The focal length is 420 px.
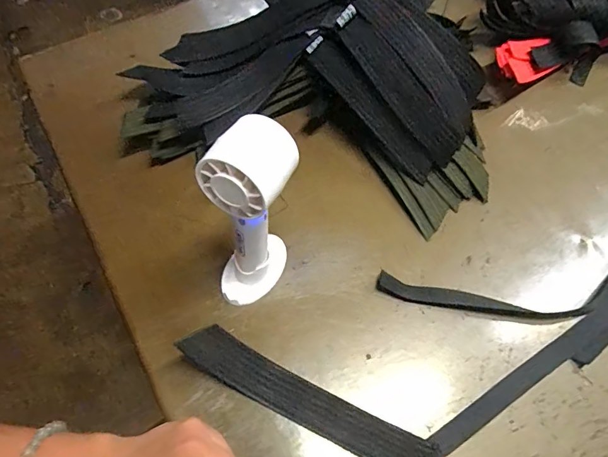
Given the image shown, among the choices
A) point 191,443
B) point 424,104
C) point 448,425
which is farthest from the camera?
point 424,104

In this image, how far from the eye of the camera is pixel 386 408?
31.7 centimetres

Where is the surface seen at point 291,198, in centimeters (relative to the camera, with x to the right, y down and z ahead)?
(-1.3, -3.0, 42.2)

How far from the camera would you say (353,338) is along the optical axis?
0.348 meters

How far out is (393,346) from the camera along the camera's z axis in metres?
0.344

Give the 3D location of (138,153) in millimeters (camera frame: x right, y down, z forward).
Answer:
(-176, -80, 443)

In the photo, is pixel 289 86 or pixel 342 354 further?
pixel 289 86

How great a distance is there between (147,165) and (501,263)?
14.38 inches

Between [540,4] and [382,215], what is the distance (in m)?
0.358

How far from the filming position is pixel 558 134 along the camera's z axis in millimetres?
463

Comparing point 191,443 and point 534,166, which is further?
point 534,166

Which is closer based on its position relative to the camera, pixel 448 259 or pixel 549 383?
pixel 549 383

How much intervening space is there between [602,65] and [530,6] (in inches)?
4.52

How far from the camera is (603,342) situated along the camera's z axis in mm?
336

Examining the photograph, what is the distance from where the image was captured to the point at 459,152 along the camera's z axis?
41.1cm

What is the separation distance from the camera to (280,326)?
0.356m

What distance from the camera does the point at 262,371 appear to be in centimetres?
32.5

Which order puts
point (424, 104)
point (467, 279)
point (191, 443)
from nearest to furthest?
point (191, 443), point (467, 279), point (424, 104)

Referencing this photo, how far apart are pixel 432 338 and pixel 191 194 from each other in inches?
10.52

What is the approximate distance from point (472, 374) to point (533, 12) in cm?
45.7

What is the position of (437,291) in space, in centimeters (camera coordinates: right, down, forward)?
(11.8, 5.6, 36.8)

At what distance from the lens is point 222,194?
263 mm

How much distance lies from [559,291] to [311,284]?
0.217 meters
